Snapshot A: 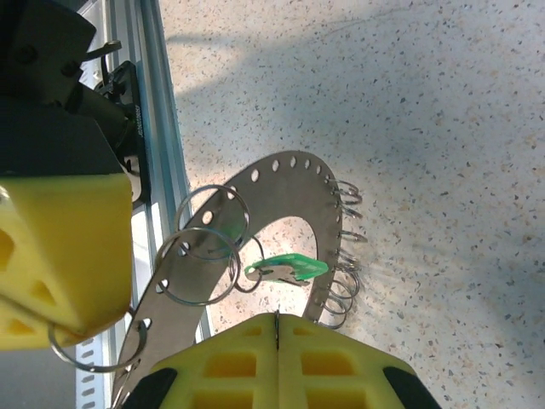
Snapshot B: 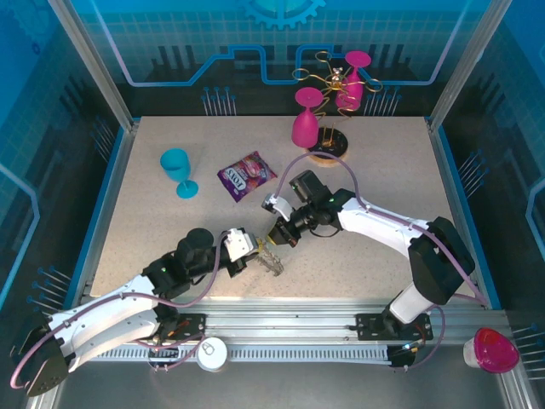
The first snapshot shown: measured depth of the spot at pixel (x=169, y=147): 13.5 in
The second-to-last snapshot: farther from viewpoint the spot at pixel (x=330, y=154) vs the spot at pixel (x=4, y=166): the spot at pixel (x=330, y=154)
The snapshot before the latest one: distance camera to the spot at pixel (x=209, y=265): 3.8 in
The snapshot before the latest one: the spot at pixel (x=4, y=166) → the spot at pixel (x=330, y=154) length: 8.1 in
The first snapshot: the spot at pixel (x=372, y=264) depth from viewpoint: 8.3 in
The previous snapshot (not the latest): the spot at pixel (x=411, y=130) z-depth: 8.7 in
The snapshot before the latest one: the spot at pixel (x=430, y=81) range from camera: 8.8 in
